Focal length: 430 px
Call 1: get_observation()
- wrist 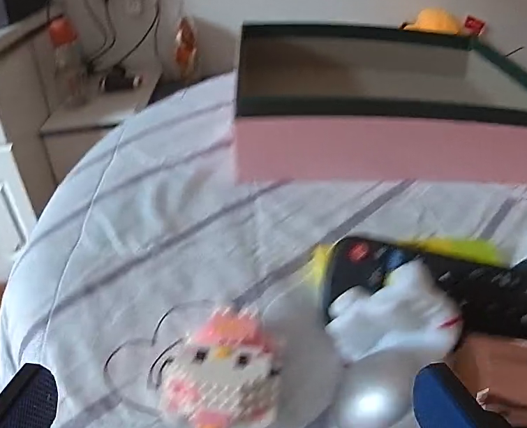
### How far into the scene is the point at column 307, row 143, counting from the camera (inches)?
11 in

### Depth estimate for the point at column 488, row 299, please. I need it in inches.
7 in

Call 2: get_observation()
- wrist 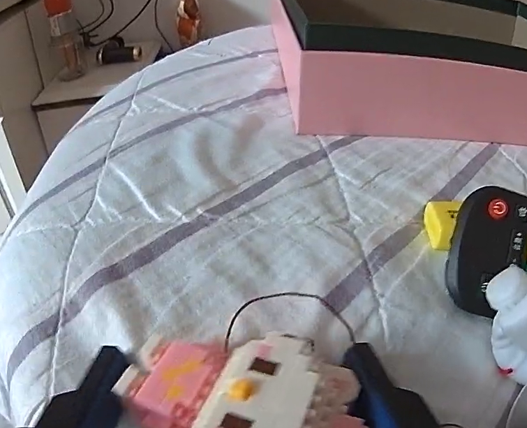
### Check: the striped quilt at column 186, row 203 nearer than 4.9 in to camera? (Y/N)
N

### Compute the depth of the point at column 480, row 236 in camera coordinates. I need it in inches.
5 in

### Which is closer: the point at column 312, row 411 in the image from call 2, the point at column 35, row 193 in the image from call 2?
the point at column 312, row 411 in the image from call 2

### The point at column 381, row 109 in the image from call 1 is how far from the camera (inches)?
10 in

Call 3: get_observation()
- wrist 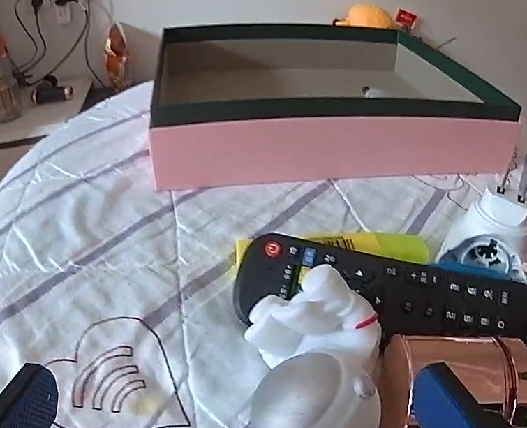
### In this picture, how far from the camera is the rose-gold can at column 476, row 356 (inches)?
5 in

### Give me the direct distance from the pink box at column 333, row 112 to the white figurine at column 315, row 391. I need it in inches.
7 in

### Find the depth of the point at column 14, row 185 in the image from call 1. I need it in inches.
38 in

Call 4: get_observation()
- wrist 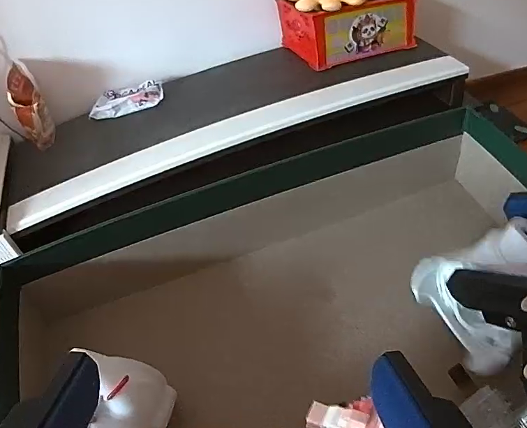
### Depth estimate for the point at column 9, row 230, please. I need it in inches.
31 in

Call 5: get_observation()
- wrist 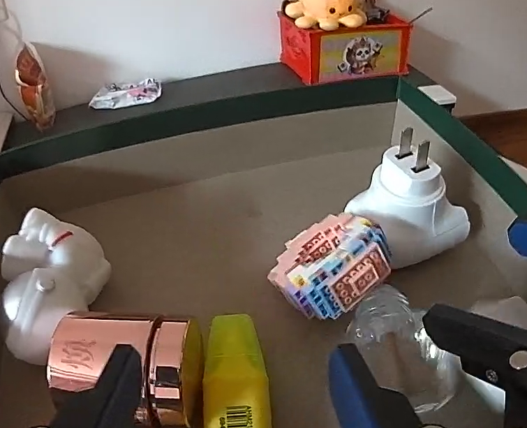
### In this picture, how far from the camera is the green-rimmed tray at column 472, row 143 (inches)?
9 in

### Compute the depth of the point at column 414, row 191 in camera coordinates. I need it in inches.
8 in

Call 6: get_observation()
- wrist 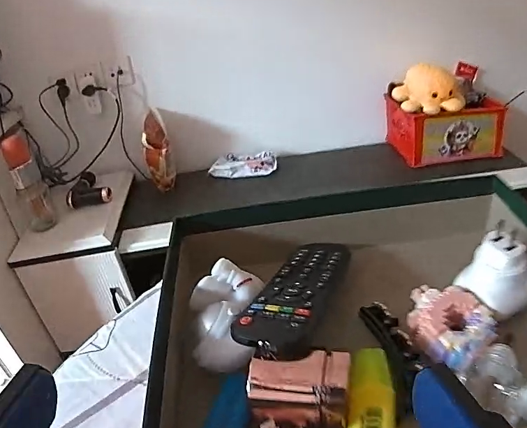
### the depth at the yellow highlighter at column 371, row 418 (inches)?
8 in

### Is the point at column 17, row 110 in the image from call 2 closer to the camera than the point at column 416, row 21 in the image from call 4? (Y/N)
Y

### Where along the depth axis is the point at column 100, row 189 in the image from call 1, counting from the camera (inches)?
11 in

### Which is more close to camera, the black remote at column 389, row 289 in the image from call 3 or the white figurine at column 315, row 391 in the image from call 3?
the white figurine

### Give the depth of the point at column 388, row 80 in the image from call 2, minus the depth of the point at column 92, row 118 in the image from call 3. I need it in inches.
-7 in

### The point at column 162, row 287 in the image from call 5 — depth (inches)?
8 in

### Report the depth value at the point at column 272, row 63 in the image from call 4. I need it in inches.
43 in

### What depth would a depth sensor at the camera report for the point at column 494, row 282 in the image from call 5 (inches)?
8 in

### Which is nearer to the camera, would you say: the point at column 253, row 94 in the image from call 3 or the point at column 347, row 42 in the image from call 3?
the point at column 253, row 94 in the image from call 3

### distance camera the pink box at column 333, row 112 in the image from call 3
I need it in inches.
11 in

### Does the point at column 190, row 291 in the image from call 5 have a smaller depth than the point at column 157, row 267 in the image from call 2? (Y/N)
N

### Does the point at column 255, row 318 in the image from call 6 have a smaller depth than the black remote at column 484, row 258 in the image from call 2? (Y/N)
N

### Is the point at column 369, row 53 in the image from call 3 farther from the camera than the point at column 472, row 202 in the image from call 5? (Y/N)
Y

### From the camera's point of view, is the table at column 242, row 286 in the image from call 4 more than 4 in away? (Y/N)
Y

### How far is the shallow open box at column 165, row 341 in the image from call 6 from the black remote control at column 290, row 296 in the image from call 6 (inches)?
3 in

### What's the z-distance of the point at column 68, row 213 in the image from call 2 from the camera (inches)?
7 in

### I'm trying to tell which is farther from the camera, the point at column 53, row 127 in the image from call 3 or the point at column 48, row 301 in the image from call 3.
the point at column 53, row 127 in the image from call 3

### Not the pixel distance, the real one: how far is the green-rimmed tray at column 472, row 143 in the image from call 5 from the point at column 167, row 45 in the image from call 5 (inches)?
42 in

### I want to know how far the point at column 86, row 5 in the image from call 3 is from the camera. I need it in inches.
45 in

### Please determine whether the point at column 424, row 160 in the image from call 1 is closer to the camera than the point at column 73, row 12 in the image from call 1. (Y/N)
Y

